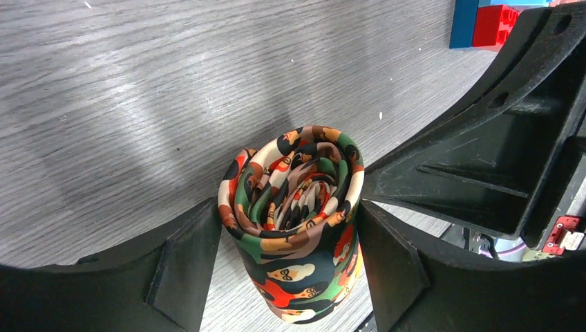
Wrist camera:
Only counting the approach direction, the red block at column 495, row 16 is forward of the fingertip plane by 17 centimetres.
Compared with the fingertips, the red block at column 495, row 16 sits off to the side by 17 centimetres right.
